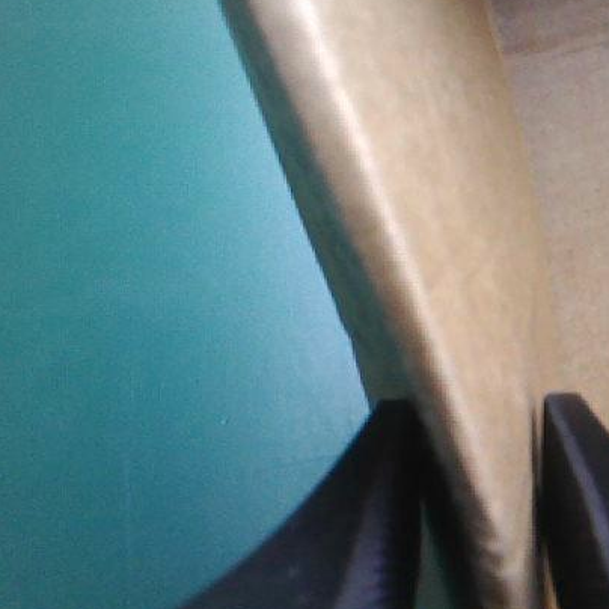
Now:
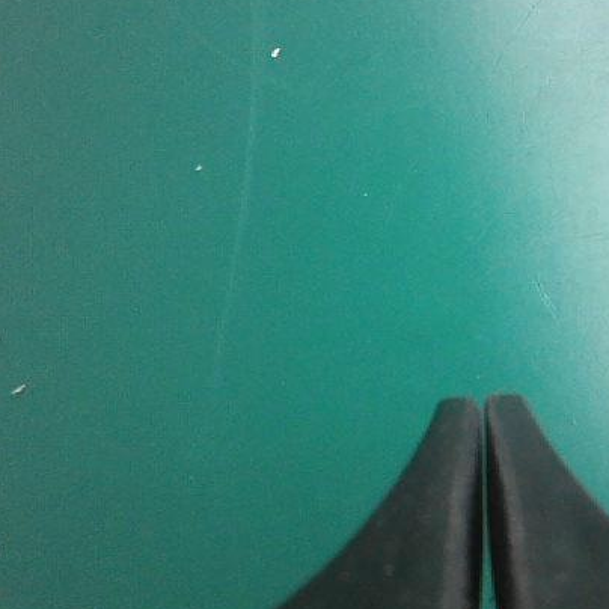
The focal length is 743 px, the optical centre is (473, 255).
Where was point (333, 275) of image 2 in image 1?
out of view
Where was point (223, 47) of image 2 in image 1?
out of view
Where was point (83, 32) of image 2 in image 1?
out of view
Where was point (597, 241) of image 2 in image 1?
out of view
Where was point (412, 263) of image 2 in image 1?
out of view
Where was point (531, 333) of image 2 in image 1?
out of view
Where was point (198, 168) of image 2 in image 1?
out of view
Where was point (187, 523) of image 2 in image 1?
out of view
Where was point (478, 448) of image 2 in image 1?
on the gripper
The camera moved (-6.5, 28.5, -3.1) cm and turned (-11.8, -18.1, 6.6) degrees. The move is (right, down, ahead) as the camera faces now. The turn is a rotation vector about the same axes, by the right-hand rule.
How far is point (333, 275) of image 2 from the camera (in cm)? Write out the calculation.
Same point in image 1: out of view, so can't triangulate
Depth by eye ≈ 32.2 cm
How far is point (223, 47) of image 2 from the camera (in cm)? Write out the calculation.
Same point in image 1: out of view, so can't triangulate
Depth by eye ≈ 37.0 cm
